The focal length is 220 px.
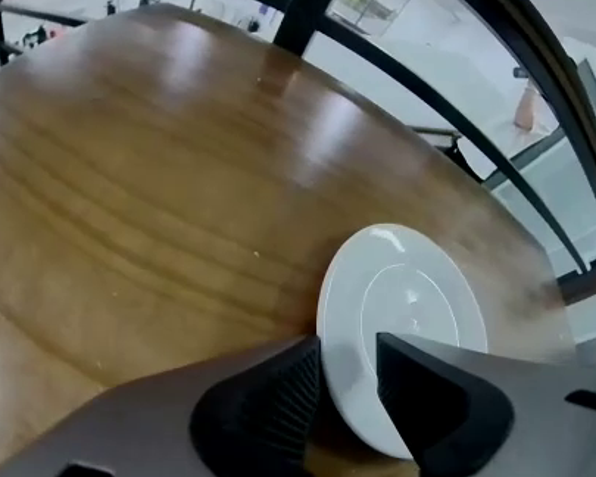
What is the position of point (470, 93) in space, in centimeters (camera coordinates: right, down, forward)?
(124.8, -111.5, 115.7)

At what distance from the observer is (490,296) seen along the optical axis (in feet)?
0.620

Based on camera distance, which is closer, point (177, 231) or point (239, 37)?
point (177, 231)

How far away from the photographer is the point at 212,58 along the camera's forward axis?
0.193 m

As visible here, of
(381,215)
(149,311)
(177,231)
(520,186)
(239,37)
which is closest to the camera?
(149,311)

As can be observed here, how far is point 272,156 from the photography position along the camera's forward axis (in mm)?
162

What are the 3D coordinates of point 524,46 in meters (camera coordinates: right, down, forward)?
(0.340, -0.312, 0.162)

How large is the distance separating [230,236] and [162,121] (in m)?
0.100

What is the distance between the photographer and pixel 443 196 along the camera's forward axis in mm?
241

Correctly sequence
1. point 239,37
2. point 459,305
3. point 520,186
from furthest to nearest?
point 520,186 > point 239,37 > point 459,305

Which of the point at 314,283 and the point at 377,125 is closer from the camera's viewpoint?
the point at 314,283

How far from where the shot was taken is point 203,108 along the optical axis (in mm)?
158

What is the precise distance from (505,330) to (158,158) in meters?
0.353

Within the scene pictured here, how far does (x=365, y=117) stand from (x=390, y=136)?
0.042 metres

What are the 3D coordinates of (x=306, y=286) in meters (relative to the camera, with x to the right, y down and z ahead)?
(0.005, 0.027, 0.125)

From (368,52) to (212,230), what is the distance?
0.384 meters

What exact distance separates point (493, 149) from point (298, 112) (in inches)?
17.64

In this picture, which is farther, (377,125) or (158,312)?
(377,125)

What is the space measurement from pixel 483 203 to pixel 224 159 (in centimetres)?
39.8

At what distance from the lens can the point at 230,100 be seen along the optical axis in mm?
172

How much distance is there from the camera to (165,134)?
13.6 centimetres

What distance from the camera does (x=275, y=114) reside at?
7.32 inches

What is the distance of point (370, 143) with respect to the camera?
224 millimetres
